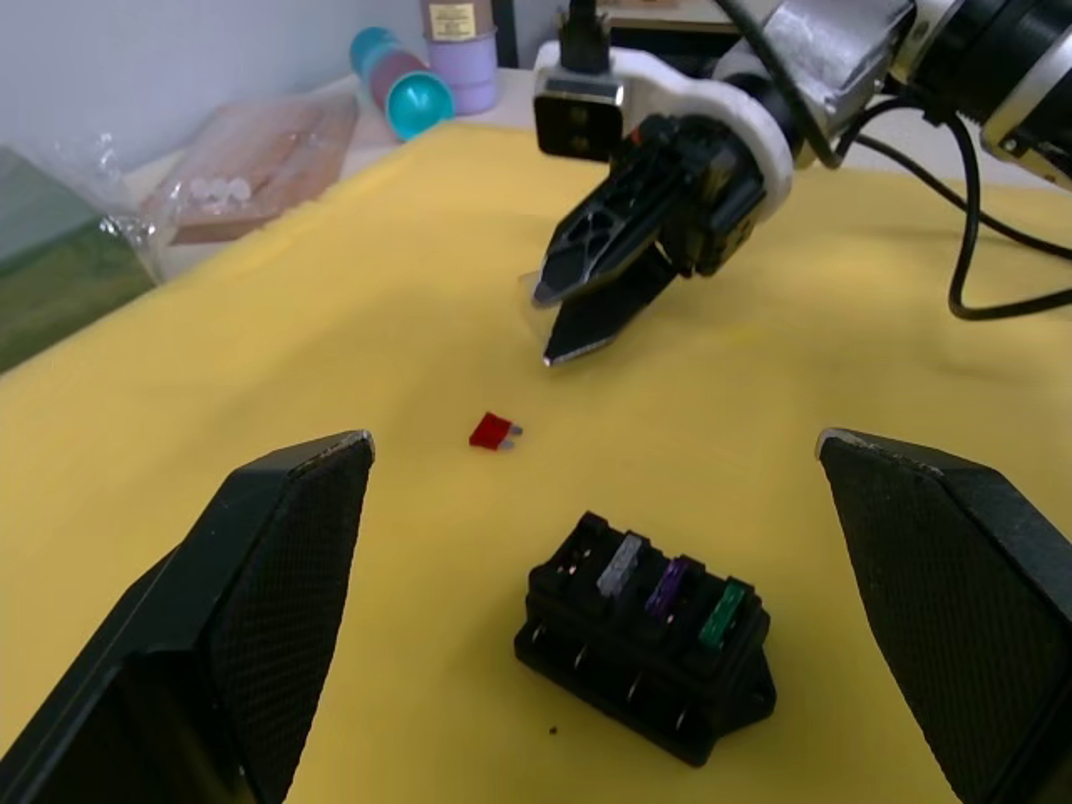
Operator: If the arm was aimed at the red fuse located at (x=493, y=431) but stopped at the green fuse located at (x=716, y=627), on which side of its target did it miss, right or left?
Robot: right
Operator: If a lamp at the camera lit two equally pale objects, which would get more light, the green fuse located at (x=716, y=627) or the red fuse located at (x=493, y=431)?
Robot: the green fuse
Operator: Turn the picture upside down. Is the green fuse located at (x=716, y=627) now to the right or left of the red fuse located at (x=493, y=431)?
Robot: left
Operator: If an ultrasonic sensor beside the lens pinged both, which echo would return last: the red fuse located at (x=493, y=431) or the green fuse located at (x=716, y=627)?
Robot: the red fuse
